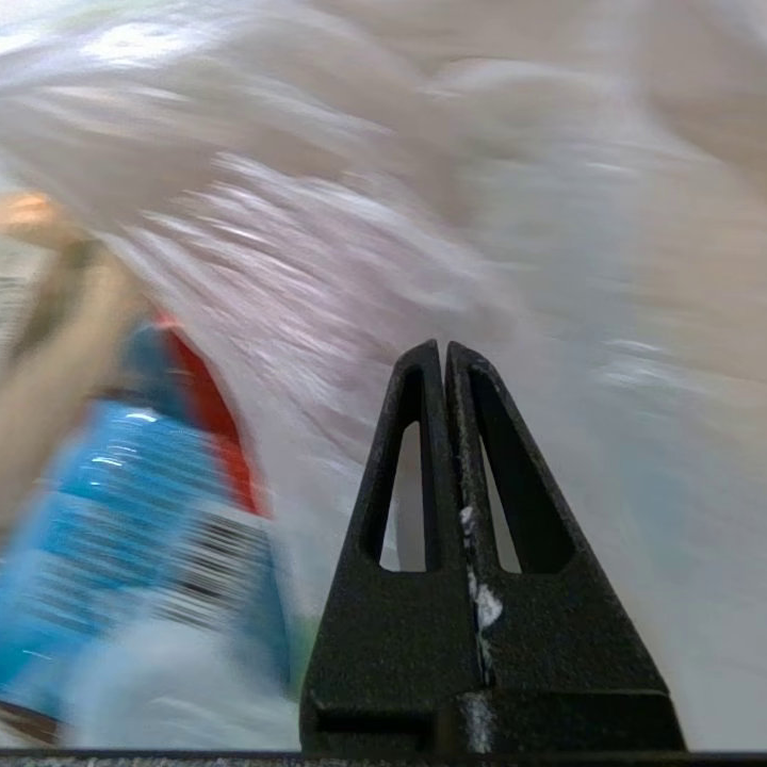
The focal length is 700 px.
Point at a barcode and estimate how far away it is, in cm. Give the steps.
Location: (217, 557)
Edge pixels: (195, 624), (234, 511)
Size in pixels = √((234 − 195)² + (624 − 511)²) = 120 px
Physical size ≈ 2.6 cm
Depth = focal length × physical size / size in pixels = 700 × 2.6 / 120 = 15.2 cm
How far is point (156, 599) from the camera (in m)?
0.151
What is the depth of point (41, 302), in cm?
23.3
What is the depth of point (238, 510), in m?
0.160
